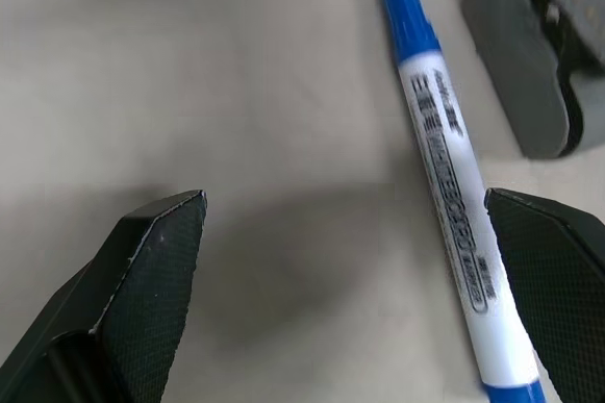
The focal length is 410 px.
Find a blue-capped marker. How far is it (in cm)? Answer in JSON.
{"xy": [500, 338], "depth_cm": 10.0}
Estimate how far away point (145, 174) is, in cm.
10.9
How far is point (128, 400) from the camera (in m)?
0.060
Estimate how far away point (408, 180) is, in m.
0.120
